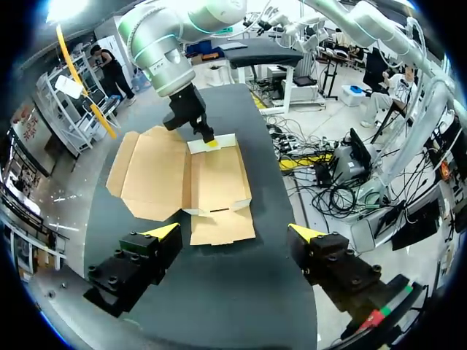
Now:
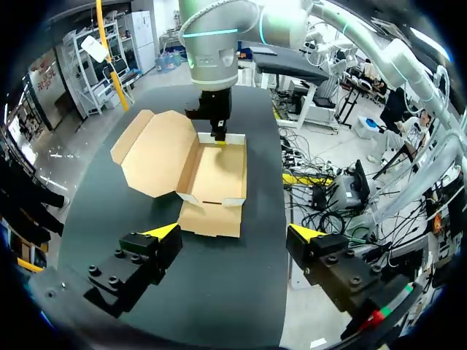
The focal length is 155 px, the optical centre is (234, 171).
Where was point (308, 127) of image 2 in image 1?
[295, 109]
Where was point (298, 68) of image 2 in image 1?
[271, 54]
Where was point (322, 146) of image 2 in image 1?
[314, 123]
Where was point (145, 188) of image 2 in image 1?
[151, 214]
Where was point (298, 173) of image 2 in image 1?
[296, 157]
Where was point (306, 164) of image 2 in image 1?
[302, 145]
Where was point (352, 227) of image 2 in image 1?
[363, 195]
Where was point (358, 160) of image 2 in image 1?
[352, 129]
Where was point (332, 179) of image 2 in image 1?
[331, 153]
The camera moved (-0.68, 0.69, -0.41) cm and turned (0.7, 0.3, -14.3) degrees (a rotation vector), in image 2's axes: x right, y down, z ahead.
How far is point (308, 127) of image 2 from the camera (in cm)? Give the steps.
Same point in image 1: (295, 109)
Lens distortion: too large to triangulate
Estimated depth ≈ 174.2 cm
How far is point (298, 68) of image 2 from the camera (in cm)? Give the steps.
Same point in image 1: (271, 54)
Lens distortion: too large to triangulate
Estimated depth ≈ 105.1 cm
